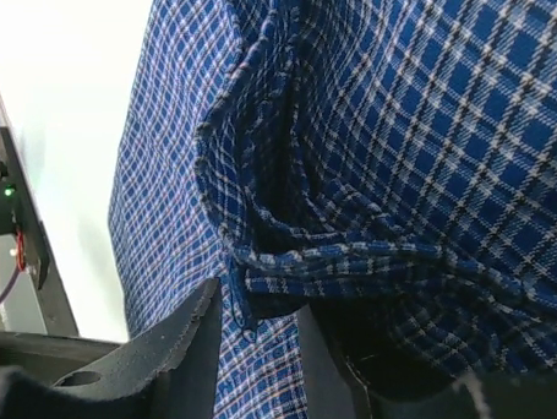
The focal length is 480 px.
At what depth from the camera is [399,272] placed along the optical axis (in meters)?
0.096

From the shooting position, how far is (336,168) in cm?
12.0

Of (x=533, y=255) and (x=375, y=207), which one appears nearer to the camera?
(x=533, y=255)

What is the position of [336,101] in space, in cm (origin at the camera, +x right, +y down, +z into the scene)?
(1.3, -2.6, 11.7)

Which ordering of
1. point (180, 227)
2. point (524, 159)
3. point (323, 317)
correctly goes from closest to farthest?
point (524, 159)
point (323, 317)
point (180, 227)

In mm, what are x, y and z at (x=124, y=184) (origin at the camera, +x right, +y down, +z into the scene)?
(-76, -13, 234)

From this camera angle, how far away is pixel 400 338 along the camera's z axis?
0.346ft

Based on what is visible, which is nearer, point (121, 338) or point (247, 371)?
point (247, 371)

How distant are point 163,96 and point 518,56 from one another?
0.446 feet

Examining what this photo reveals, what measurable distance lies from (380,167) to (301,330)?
1.94 inches

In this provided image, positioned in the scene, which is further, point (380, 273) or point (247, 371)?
point (247, 371)

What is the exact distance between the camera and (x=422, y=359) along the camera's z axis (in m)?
0.102

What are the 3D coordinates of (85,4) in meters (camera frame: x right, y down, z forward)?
(-0.120, -0.127, 0.295)

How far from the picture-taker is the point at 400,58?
0.330ft

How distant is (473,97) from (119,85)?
225mm

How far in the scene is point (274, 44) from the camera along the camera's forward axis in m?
0.123

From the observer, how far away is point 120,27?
10.08 inches

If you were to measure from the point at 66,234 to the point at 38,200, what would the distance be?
0.098 meters

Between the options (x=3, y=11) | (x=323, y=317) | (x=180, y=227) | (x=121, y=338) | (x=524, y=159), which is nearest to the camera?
(x=524, y=159)

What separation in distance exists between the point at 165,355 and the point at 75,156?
1.039 ft

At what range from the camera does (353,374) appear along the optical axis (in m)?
0.076

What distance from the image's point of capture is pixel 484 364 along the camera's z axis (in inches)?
3.62
